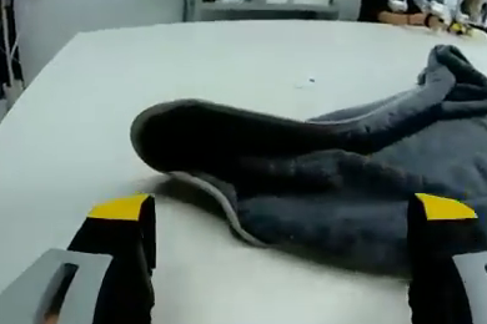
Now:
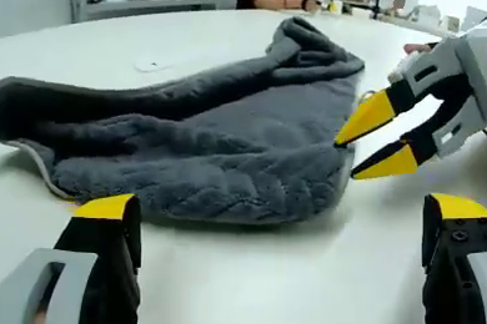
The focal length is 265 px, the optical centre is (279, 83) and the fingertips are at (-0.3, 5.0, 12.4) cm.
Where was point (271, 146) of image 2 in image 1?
[468, 191]
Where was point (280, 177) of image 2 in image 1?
out of view
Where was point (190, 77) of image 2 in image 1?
[372, 107]
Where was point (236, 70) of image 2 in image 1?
[416, 102]
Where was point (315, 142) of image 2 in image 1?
out of view
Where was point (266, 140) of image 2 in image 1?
[456, 183]
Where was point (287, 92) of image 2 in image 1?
[452, 128]
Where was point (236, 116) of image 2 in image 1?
[418, 153]
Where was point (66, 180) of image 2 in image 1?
[263, 227]
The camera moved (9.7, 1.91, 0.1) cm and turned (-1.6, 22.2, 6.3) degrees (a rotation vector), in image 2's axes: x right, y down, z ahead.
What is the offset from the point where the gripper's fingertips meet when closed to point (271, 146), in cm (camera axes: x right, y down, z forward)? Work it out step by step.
In image 1: (468, 191)
Lens distortion: too large to triangulate
Depth ≈ 22.8 cm
Right of the camera ≈ -0.7 cm
Down from the camera ≈ 5.6 cm
From the fingertips = (right, down, depth) - fingertips = (-0.7, 5.6, 22.8) - (-0.3, 5.0, 12.4) = (-0.4, 0.6, 10.4) cm
Would the fingertips close on that exact spot? no
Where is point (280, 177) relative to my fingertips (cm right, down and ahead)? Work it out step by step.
In image 1: out of view, so can't triangulate
Depth ≈ 15.7 cm
Right of the camera ≈ 0.1 cm
Down from the camera ≈ 5.9 cm
From the fingertips = (right, down, depth) - fingertips = (0.1, 5.9, 15.7) - (-0.3, 5.0, 12.4) = (0.4, 0.9, 3.3) cm
Would the fingertips close on that exact spot? no
